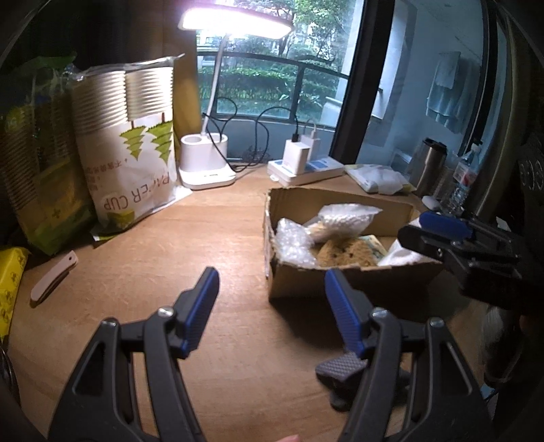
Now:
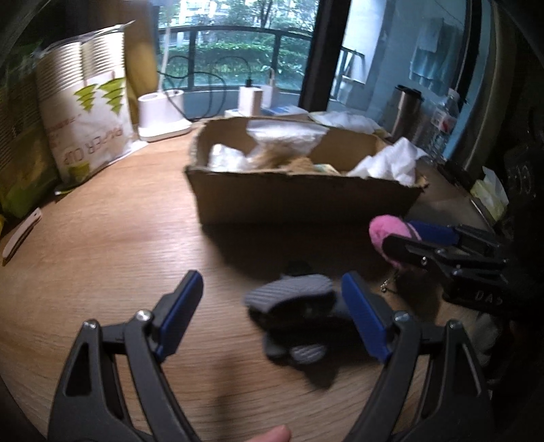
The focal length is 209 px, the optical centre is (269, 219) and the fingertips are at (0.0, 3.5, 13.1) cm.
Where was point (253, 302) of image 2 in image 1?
[331, 373]
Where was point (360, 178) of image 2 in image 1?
[409, 265]
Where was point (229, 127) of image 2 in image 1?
[290, 198]
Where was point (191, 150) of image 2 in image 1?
[267, 230]
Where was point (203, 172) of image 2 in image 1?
[292, 267]
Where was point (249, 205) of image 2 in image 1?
[319, 287]
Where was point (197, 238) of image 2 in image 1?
[266, 312]
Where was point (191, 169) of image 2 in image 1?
[279, 263]
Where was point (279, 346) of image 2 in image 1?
[343, 399]
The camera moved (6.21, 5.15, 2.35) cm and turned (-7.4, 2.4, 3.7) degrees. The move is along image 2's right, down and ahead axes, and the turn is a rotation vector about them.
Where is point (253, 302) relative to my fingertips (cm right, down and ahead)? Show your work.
In image 1: (331, 373)
Lens distortion: too large to triangulate
Depth ≈ 12.5 cm
Right of the camera ≈ -1.0 cm
Down from the camera ≈ 5.3 cm
From the fingertips = (right, down, depth) - fingertips = (-1.0, 5.3, 12.5) - (0.0, 3.5, 13.1) = (-1.0, 1.8, -0.6) cm
Between the fingers? maybe
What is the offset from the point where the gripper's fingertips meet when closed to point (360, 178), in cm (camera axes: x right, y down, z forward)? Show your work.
In image 1: (409, 265)
Lens distortion: too large to triangulate
Depth ≈ 16.8 cm
Right of the camera ≈ 7.9 cm
Down from the camera ≈ -3.5 cm
From the fingertips = (right, down, depth) - fingertips = (7.9, -3.5, 16.8) - (0.0, 3.5, 13.1) = (7.9, -7.0, 3.7) cm
Between the fingers? no
